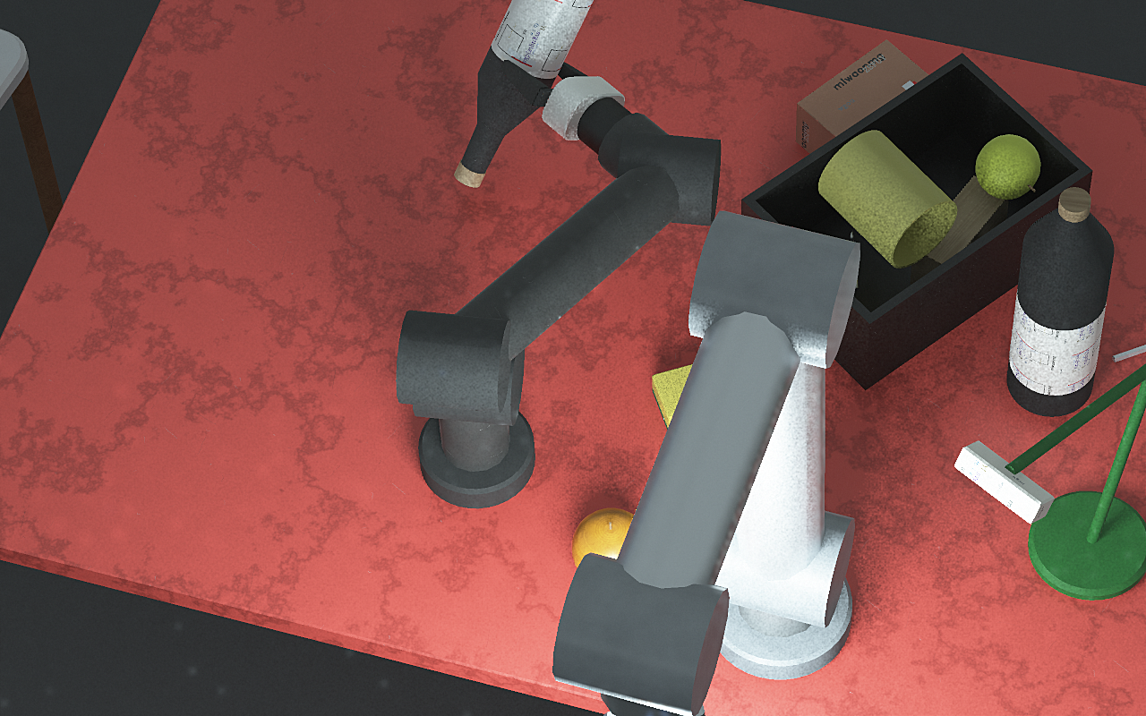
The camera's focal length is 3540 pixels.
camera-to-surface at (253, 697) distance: 4.34 metres
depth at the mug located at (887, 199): 3.55 metres
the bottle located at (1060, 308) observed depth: 3.43 metres
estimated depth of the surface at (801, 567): 3.31 metres
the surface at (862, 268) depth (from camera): 3.70 metres
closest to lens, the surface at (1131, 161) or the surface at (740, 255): The surface at (740, 255)
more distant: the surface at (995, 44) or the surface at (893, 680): The surface at (995, 44)
